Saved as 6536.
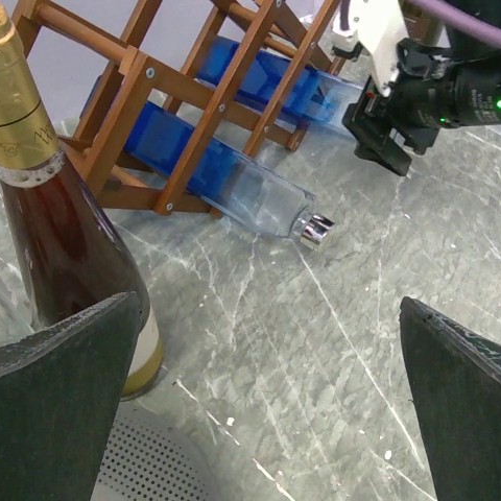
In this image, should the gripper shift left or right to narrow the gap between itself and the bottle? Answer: Left.
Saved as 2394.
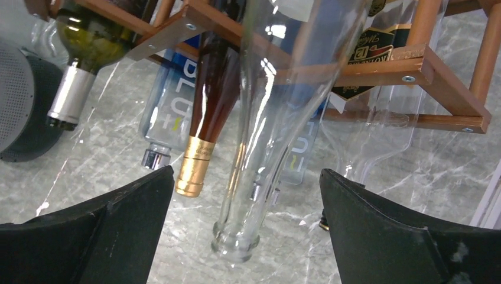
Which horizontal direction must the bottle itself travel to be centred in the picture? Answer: Right.
